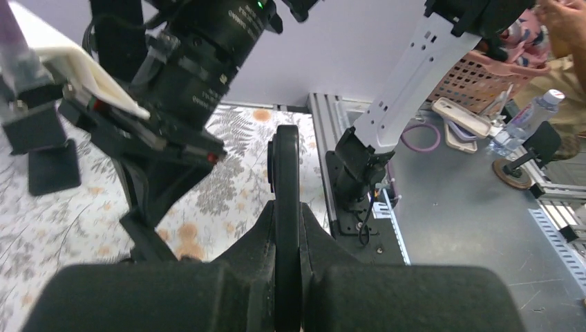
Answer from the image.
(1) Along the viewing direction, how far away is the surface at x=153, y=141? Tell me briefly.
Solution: Depth: 16 centimetres.
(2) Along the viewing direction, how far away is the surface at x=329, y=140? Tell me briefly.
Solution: Depth: 69 centimetres.
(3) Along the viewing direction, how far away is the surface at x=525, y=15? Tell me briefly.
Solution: Depth: 72 centimetres.
